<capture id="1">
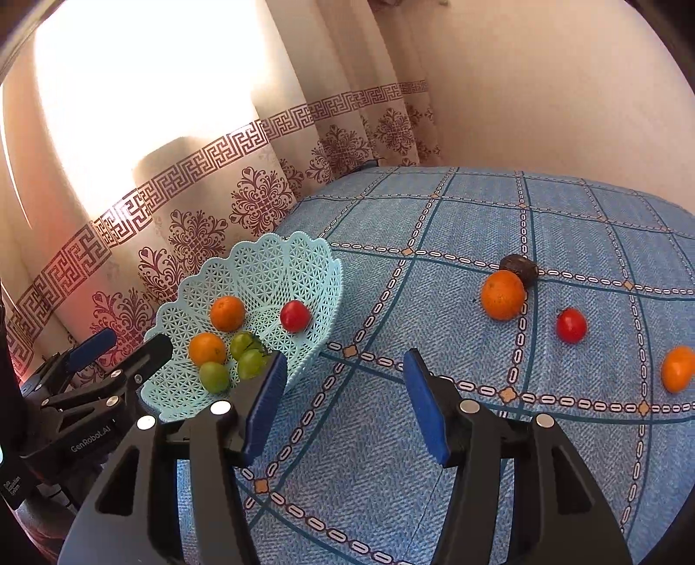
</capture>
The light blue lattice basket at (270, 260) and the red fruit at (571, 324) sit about 292 millimeters from each other.
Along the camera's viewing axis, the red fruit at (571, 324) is 141 millimeters out.
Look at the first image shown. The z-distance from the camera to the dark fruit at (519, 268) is 188 millimeters.
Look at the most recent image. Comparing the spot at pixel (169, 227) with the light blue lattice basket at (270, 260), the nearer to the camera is the light blue lattice basket at (270, 260).
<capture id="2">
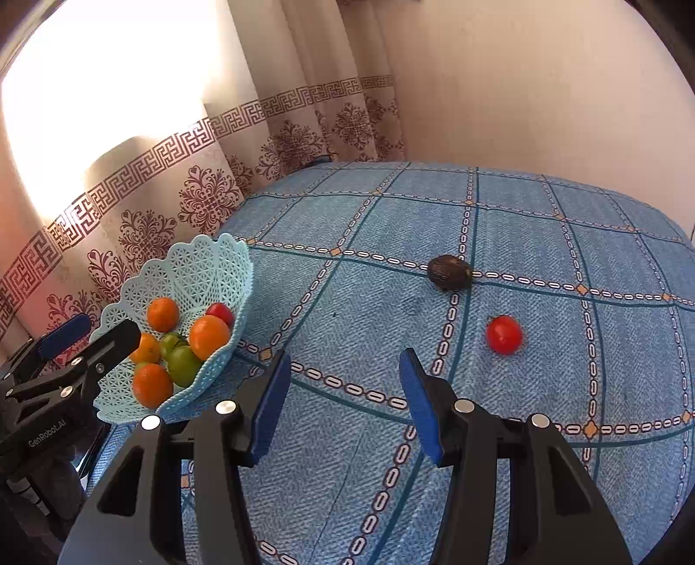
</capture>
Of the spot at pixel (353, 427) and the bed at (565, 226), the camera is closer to the spot at pixel (353, 427).
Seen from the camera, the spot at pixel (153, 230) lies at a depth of 377 millimeters.
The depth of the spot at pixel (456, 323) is 189 millimeters.
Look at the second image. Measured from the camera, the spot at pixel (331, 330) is 207 millimeters away.
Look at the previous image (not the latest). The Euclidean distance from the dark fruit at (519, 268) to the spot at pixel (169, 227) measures 459 millimeters.
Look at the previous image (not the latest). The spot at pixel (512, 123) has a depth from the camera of 698 millimeters.
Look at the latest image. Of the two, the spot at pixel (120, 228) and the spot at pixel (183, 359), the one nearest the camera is the spot at pixel (183, 359).
